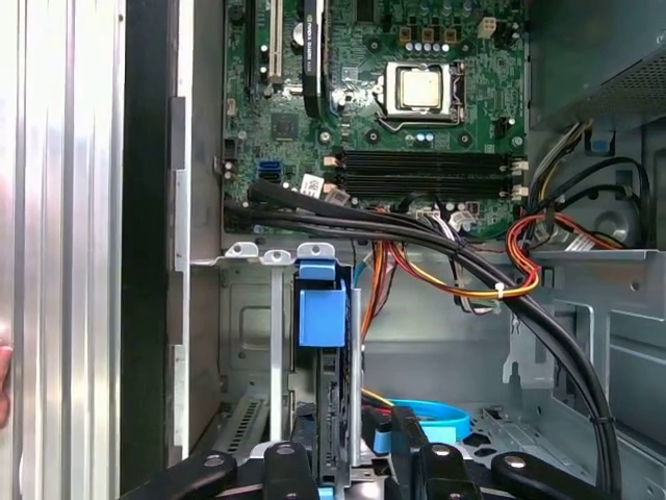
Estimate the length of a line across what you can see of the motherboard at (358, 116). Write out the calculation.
Real size ≈ 24.4 cm
Edge pixels: (223, 114), (523, 119)
Size in the image = √((523 − 223)² + (119 − 114)²) = 300 px
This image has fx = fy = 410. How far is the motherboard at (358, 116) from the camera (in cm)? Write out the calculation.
Depth = focal length × real size ÷ size in the image = 410 × 24.4 ÷ 300 = 33.3 cm
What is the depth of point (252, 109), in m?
0.33
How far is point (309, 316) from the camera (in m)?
0.19
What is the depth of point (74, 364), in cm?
34.4
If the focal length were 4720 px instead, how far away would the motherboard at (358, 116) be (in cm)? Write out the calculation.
Depth = focal length × real size ÷ size in the image = 4720 × 24.4 ÷ 300 = 383.9 cm
